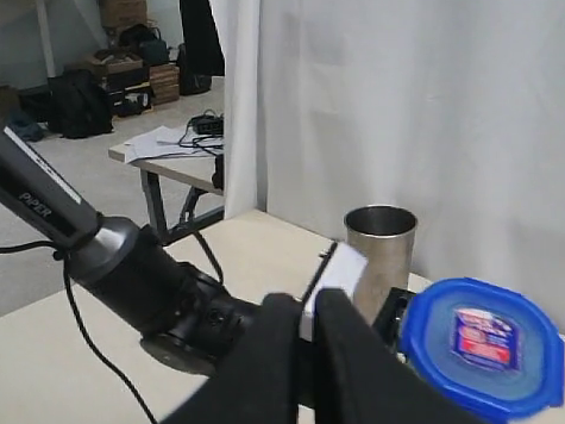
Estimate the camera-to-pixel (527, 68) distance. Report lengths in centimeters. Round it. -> Roughly 67 centimetres.
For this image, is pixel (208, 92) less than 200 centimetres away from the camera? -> No.
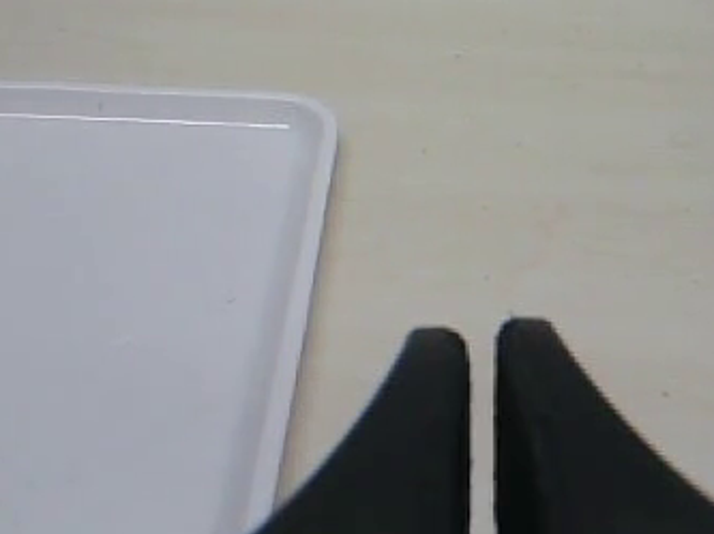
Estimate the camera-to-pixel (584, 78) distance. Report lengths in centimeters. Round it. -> Roughly 53 centimetres.
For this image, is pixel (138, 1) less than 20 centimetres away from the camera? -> No.
